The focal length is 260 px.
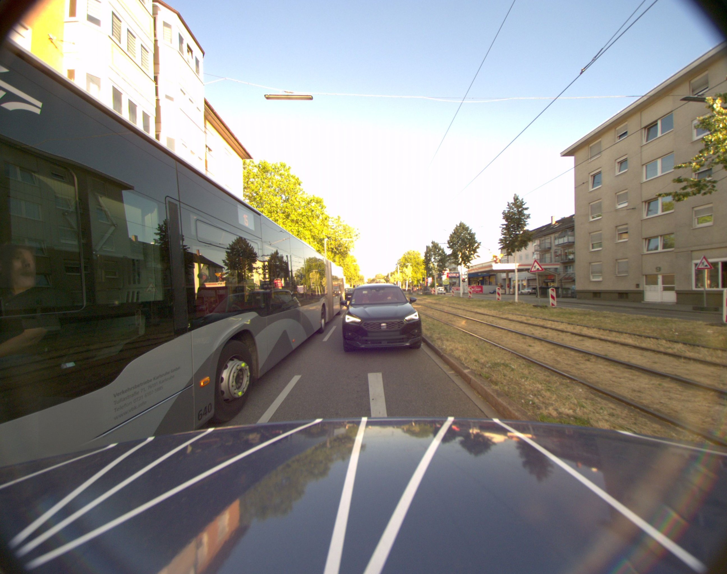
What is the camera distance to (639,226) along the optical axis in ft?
62.5

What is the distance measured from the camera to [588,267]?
23382 mm

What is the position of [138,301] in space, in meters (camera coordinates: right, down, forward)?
(-1.62, 0.08, 1.82)

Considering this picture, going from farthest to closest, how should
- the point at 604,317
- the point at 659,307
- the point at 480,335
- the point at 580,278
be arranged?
the point at 580,278 → the point at 659,307 → the point at 604,317 → the point at 480,335

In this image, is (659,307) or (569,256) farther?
(569,256)

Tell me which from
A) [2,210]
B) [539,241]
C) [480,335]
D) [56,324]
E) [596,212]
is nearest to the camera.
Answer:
[2,210]

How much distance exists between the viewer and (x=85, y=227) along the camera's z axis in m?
1.61

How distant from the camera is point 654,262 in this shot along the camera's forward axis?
18.1 m

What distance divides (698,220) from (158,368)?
2653cm

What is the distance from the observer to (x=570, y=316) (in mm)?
11991

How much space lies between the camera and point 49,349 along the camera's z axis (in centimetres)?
131

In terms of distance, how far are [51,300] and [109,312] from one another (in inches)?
12.6

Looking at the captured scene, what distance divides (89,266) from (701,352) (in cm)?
1034

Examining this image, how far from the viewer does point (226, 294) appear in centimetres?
576

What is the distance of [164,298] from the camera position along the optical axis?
80.5 inches

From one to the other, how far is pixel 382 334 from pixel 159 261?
421 centimetres

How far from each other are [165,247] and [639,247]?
27.9 meters

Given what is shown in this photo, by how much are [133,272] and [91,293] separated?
26 centimetres

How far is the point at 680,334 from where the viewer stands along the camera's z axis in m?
7.39

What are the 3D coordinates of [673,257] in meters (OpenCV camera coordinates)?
(20.59, -2.16, 17.05)

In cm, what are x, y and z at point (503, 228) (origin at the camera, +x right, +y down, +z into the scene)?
(960, -428, 1768)

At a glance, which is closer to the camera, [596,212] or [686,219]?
[686,219]

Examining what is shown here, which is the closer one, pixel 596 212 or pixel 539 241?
pixel 596 212
